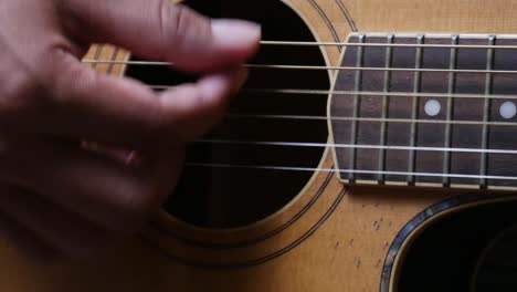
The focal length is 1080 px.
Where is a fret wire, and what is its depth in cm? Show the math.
Position in the image: (486, 110)
Edge pixels: (482, 186), (491, 35)
Apparent size = √((491 − 482)² + (186 − 35)²) = 151 px
True size ≈ 5.6 cm
Distance = focal length × true size / apparent size = 1080 × 5.6 / 151 = 40.1 cm
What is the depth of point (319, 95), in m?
0.49
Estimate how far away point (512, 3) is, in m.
0.41
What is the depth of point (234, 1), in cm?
47.9
